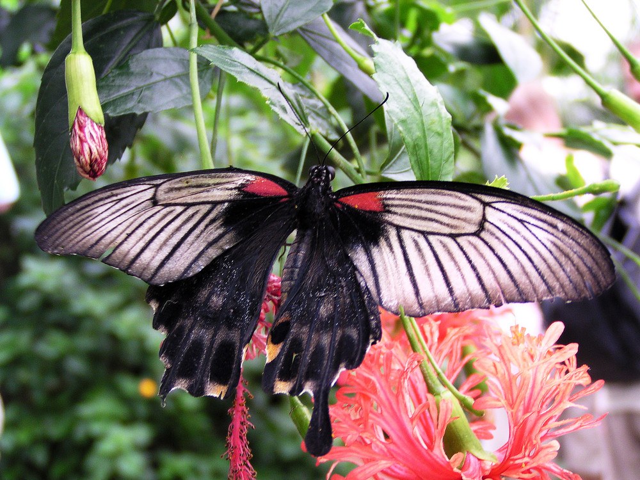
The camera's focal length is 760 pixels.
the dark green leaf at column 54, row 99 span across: 3 centimetres.
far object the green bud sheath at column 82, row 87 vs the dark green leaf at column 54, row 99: The dark green leaf.
